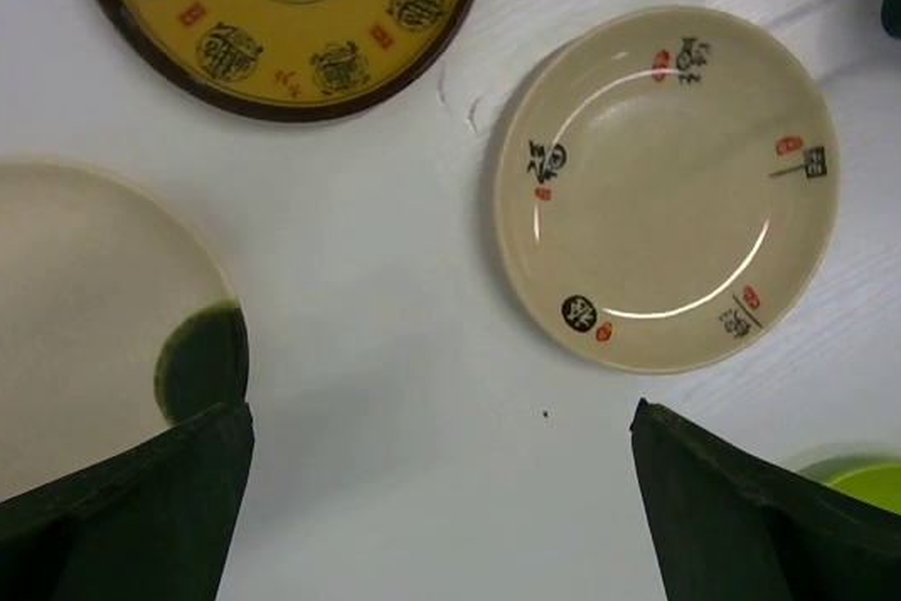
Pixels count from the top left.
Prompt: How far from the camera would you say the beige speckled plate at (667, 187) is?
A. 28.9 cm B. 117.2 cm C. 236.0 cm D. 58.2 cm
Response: A

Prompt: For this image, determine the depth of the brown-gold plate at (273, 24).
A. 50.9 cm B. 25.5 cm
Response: B

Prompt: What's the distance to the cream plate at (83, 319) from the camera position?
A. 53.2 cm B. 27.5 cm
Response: B

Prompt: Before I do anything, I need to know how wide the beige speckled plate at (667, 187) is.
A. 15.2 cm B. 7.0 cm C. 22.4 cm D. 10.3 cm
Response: A

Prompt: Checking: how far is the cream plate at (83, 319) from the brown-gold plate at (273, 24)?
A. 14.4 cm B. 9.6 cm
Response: A

